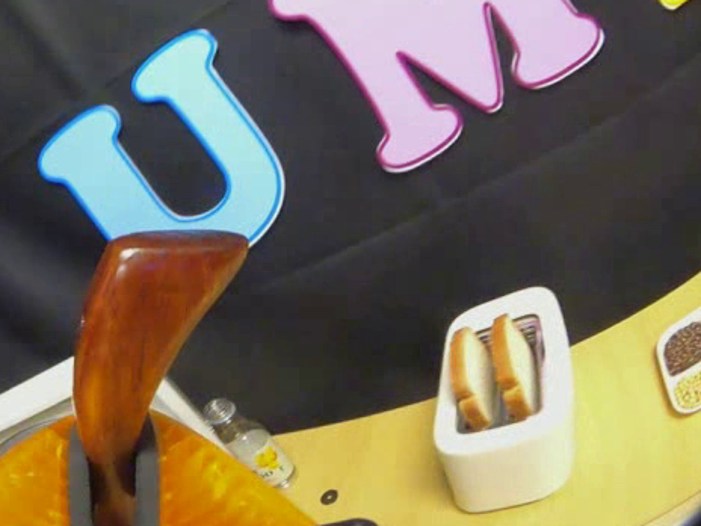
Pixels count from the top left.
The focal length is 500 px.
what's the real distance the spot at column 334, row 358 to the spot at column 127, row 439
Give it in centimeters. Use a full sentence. Taking depth into account, the spot at column 334, row 358 and the spot at column 127, row 439 are 65.0 cm apart.
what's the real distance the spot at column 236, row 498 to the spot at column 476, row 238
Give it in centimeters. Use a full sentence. Taking depth into account, the spot at column 236, row 498 and the spot at column 476, row 238 are 58.6 cm apart.
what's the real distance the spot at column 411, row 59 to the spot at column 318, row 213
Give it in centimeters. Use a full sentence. Taking depth into account, the spot at column 411, row 59 and the spot at column 318, row 213 are 24.9 cm apart.
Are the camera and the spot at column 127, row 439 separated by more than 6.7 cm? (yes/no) Yes.
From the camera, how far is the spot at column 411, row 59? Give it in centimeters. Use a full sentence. From where the picture was taken, the spot at column 411, row 59 is about 53.9 cm away.
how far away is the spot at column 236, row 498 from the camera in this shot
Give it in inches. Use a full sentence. The spot at column 236, row 498 lies at roughly 3.7 in from the camera.
